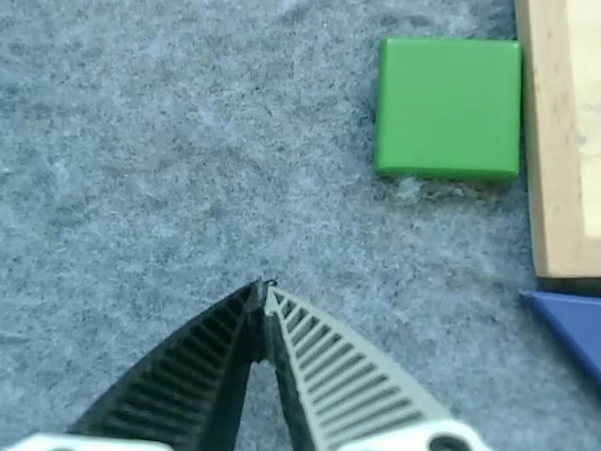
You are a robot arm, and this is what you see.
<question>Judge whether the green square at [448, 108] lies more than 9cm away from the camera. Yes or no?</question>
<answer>Yes</answer>
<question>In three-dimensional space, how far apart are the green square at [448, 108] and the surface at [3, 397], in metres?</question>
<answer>The distance is about 0.138m.</answer>
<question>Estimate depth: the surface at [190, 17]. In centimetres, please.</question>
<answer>The surface at [190, 17] sits about 13.8cm away.</answer>
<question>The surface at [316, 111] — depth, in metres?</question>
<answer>It's 0.134m away.</answer>
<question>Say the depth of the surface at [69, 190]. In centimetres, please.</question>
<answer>Close to 13.6cm.</answer>
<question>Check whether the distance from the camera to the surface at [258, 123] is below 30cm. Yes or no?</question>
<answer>Yes</answer>
